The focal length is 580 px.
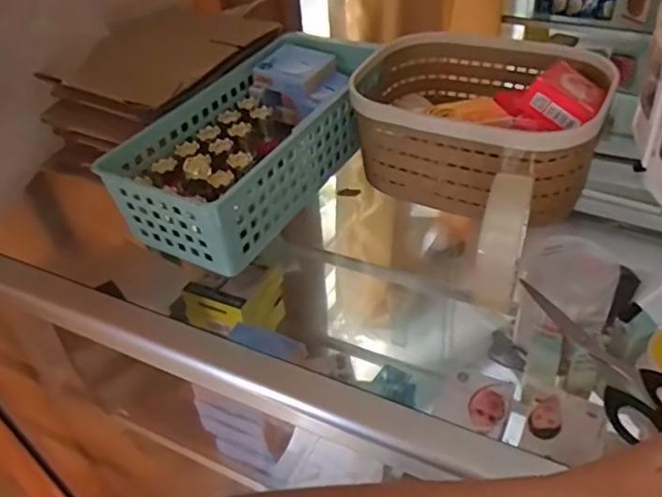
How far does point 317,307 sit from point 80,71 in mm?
659

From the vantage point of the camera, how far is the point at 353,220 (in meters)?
1.504

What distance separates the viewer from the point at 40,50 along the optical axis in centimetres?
64.2

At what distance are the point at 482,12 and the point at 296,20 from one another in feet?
2.442

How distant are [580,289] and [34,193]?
651 millimetres

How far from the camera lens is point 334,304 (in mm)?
1798

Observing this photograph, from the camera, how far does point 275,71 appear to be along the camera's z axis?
1.936 ft

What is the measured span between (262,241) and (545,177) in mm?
238

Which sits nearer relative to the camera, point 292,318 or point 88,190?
point 88,190

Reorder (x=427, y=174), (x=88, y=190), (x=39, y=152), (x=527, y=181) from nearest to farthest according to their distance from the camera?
(x=527, y=181) → (x=427, y=174) → (x=39, y=152) → (x=88, y=190)

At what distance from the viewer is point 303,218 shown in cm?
116.7

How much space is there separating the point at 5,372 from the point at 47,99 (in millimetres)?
476

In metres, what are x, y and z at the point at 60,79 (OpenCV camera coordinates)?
(-0.255, -0.160, 0.556)

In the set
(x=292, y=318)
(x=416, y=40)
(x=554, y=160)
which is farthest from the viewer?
(x=292, y=318)

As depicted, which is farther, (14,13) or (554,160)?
(14,13)

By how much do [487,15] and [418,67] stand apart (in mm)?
1034

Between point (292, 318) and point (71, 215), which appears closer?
point (71, 215)

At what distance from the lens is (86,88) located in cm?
58.5

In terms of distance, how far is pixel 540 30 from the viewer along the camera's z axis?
1.774 meters

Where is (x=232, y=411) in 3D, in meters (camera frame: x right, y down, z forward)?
(-0.091, 0.151, 0.542)

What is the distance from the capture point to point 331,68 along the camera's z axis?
61.0cm

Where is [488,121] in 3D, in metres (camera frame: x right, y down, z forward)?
(0.132, -0.106, 0.486)

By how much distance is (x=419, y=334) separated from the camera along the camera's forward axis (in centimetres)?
158.4
